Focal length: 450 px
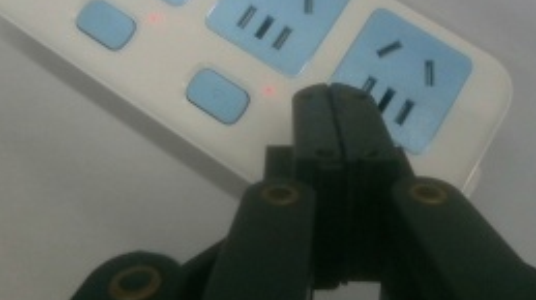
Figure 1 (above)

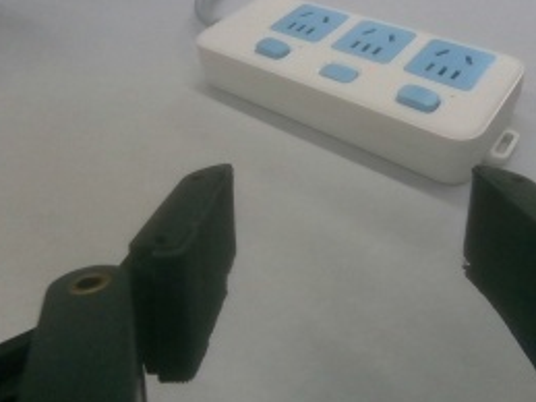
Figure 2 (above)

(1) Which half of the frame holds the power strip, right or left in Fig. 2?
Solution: Right.
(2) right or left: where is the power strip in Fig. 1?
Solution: Left.
